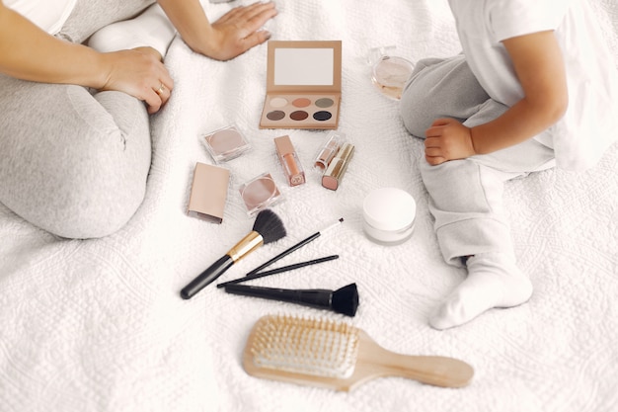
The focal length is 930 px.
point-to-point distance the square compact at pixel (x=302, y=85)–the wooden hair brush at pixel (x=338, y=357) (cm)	43.1
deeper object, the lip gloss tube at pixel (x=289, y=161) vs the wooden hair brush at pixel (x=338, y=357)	lip gloss tube
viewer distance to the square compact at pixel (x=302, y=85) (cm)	125.5
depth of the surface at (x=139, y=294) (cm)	105.2
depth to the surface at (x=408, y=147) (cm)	121.3
